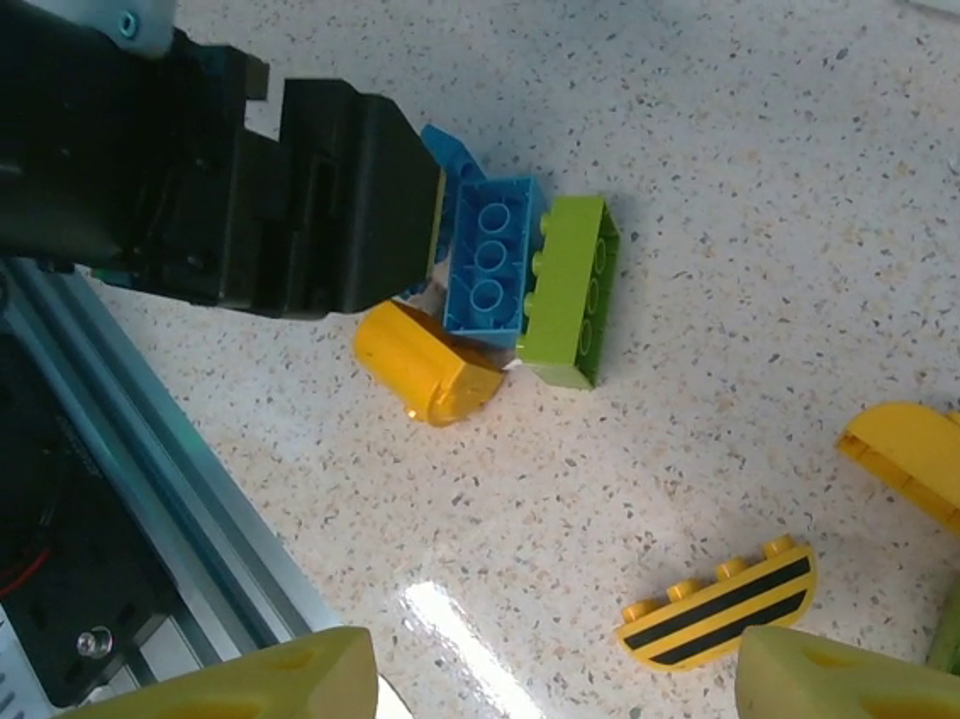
### If the gripper stays where it is, which is farther from its fingertips, the yellow-and-black striped brick seen at x=721, y=604 or the curved yellow brick seen at x=959, y=484?
the curved yellow brick

### Starting at the curved yellow brick seen at x=959, y=484 in the picture, would you move down or up to reach the orange brick seen at x=426, y=363?
up

### In the image, does the orange brick seen at x=426, y=363 appear to the left of the gripper? True or false?
true

### would the gripper's fingertips end up short of the orange brick seen at x=426, y=363 after going 40 centimeters forward? True or false?
false

